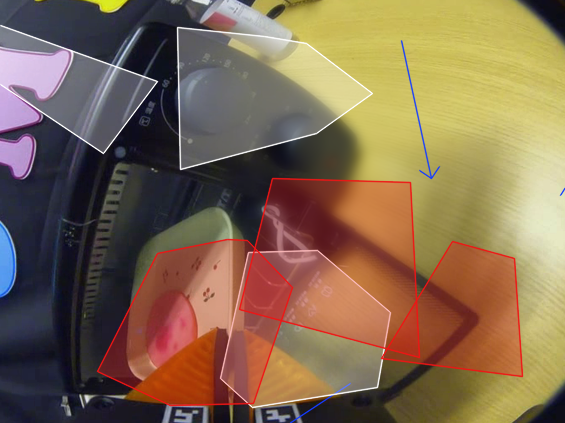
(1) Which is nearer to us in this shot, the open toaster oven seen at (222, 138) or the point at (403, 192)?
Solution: The open toaster oven seen at (222, 138).
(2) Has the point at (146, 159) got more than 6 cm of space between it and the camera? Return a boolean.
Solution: True
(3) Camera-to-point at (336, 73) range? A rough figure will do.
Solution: 27 cm.
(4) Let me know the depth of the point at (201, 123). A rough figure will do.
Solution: 11 cm.
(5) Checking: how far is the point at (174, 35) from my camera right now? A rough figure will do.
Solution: 9 cm.
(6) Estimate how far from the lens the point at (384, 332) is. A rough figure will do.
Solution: 19 cm.
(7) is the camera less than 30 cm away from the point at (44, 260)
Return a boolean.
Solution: False
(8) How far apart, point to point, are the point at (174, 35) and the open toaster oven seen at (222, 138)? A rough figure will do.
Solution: 6 cm.
